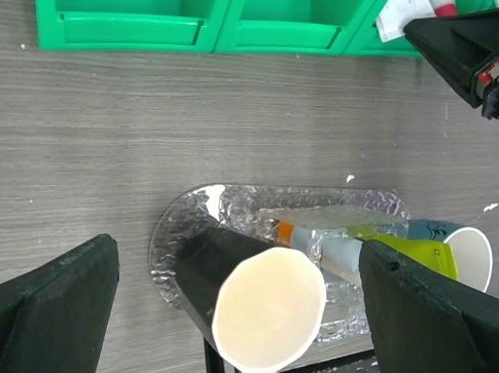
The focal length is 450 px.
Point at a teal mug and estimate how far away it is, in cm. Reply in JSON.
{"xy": [467, 239], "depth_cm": 38.9}
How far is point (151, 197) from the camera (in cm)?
35.8
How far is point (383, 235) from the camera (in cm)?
35.6
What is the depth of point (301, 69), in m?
0.407
